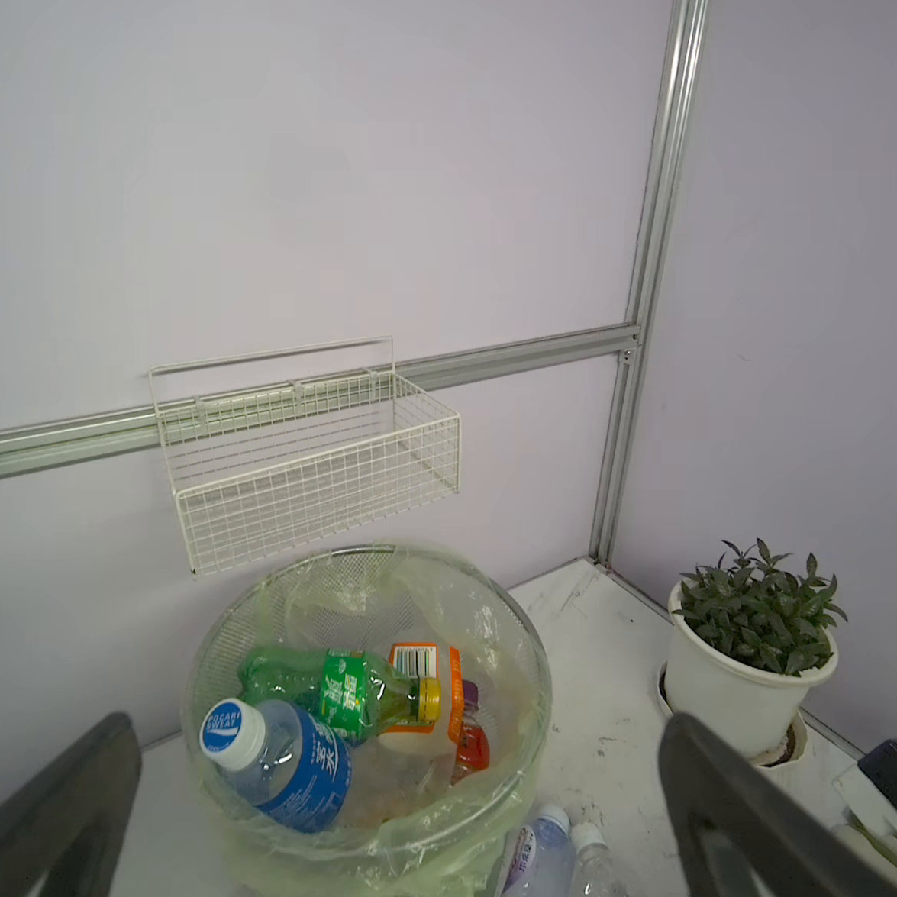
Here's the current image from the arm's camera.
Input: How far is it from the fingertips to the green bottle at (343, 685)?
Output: Roughly 32.1 centimeters
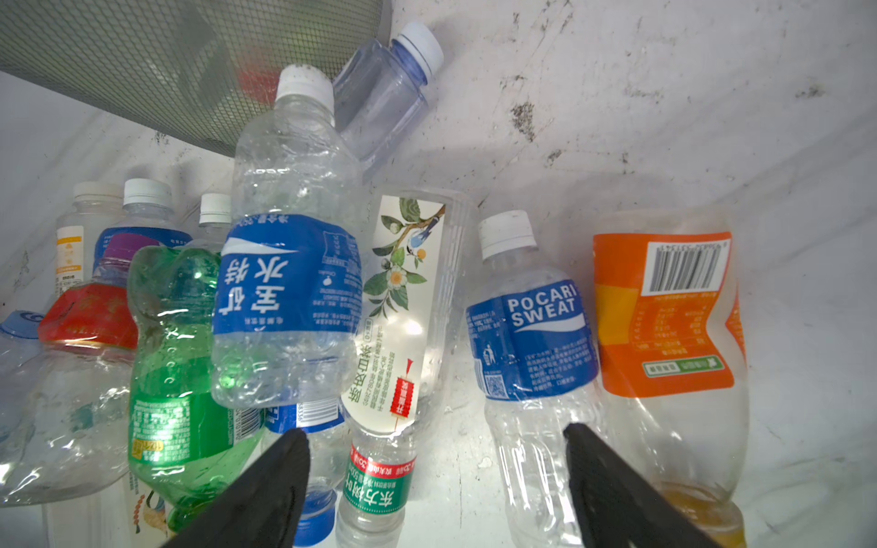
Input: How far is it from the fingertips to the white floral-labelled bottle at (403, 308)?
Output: Roughly 7.6 centimeters
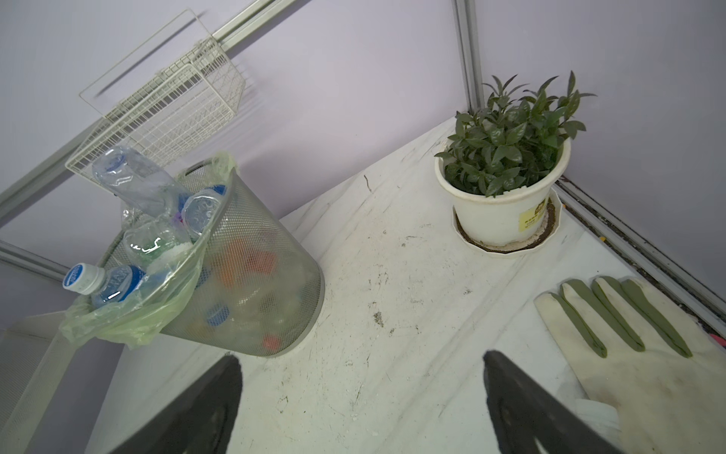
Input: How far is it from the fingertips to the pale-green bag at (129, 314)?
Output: Roughly 30.4 centimeters
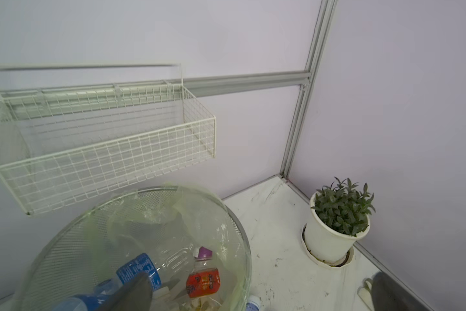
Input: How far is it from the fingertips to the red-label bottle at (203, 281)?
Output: Roughly 32.0 centimeters
